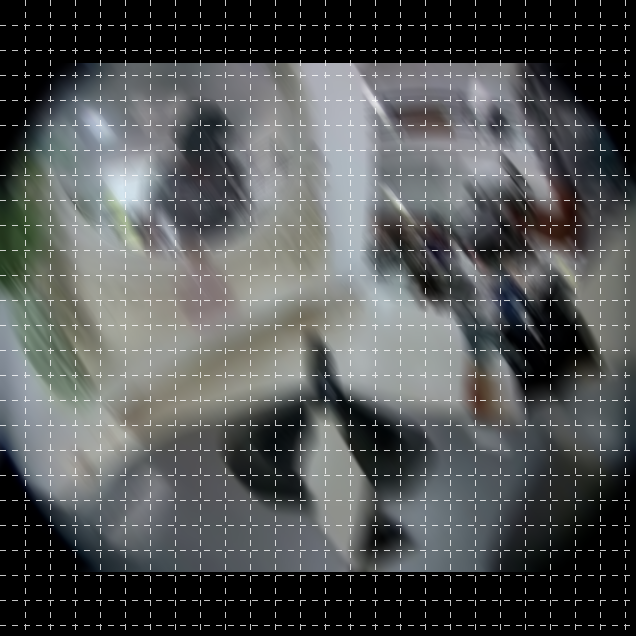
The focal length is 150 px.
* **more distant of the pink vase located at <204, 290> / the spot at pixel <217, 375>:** the spot at pixel <217, 375>
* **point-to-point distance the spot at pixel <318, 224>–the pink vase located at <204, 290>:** 33.0 cm
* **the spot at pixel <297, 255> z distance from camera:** 35.5 cm
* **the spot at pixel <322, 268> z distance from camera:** 43.6 cm
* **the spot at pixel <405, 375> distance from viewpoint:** 21.1 cm
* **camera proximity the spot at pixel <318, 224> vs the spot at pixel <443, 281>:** the spot at pixel <318, 224>
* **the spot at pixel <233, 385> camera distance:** 19.4 cm
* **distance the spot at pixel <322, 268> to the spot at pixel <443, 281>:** 161.7 cm
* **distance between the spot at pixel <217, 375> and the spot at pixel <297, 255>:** 31.1 cm
